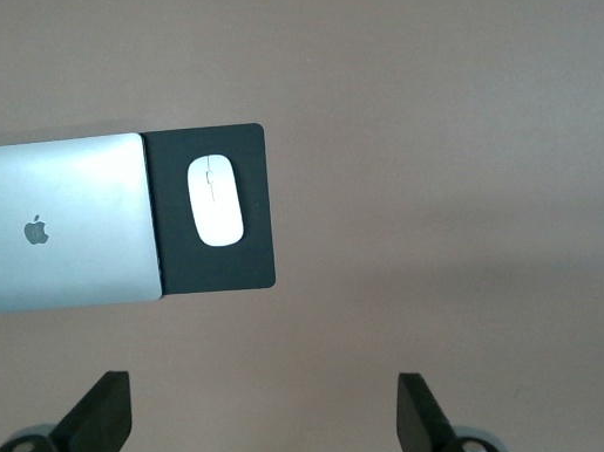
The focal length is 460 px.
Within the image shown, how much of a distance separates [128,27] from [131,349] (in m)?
0.41

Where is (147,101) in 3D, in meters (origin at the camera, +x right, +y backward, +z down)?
(-0.192, -0.557, -0.155)

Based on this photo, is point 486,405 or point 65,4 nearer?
point 65,4

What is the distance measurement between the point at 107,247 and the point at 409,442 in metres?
0.52

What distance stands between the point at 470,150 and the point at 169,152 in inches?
14.74

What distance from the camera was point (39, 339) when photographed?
593 mm

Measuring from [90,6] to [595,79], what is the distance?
621 mm

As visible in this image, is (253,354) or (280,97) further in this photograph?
(253,354)

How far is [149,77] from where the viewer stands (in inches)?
21.81

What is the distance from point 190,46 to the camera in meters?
0.55

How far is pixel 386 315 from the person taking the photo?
59.0 cm

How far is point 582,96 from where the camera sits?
558 mm

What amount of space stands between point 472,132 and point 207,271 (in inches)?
14.74

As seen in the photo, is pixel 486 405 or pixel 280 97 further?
pixel 486 405

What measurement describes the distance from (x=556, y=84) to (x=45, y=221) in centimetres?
65.6

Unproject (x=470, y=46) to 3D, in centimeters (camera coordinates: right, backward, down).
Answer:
(20.4, -55.1, -21.8)

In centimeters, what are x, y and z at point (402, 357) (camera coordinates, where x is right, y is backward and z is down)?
(13.2, -59.6, 17.3)

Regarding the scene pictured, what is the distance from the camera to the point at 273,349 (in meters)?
0.59

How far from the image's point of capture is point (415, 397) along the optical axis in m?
0.13

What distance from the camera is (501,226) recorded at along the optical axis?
57.7 centimetres

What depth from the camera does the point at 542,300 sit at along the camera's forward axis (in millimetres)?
588
